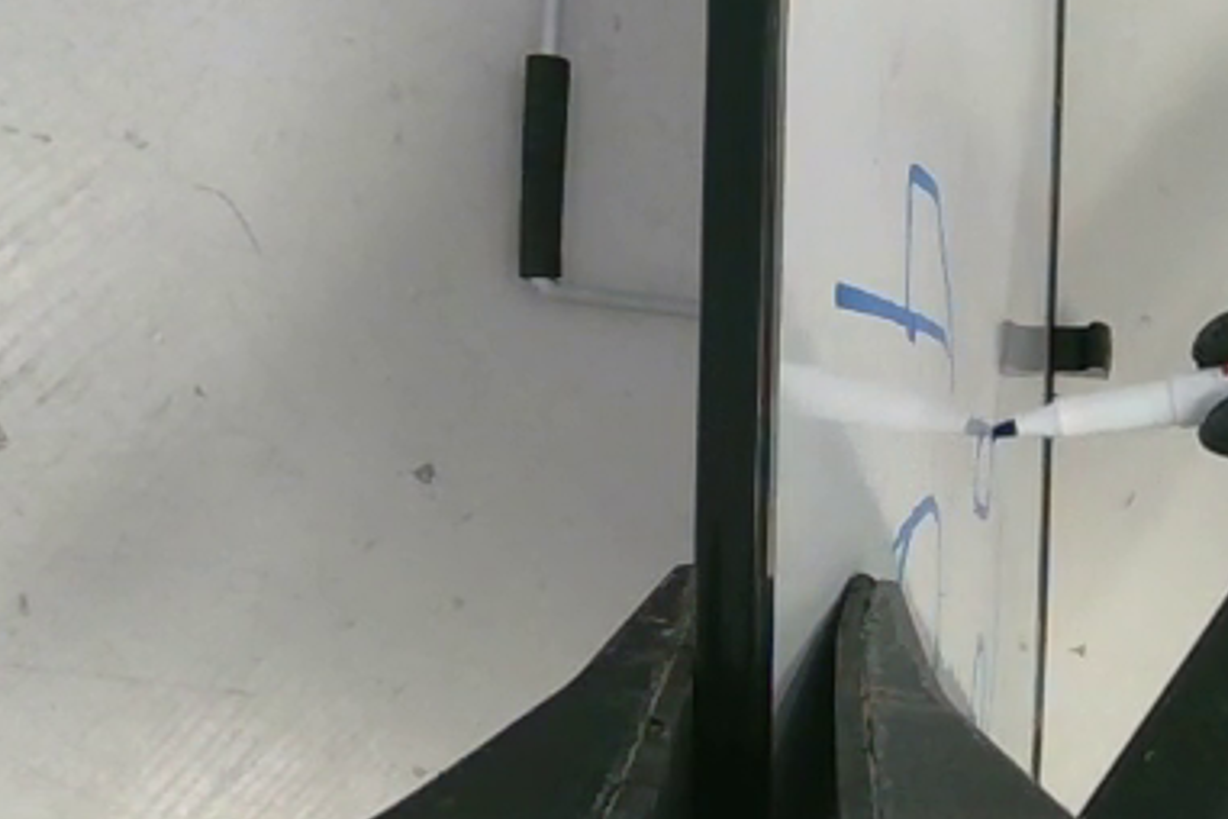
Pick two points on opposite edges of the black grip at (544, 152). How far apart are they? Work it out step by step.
Actual span ~ 5.2 cm
Endpoints: (541, 275), (548, 56)
Apparent span = sqrt((548 - 541)**2 + (275 - 56)**2) = 219 px
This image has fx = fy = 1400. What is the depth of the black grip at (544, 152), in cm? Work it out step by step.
Depth = focal length * actual span / apparent span = 1400 * 5.2 / 219 = 33.2 cm
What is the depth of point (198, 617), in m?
0.29
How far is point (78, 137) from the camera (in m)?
0.28
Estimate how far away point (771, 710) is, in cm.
11.1
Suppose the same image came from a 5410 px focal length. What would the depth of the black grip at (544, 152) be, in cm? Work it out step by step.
Depth = focal length * actual span / apparent span = 5410 * 5.2 / 219 = 128.5 cm
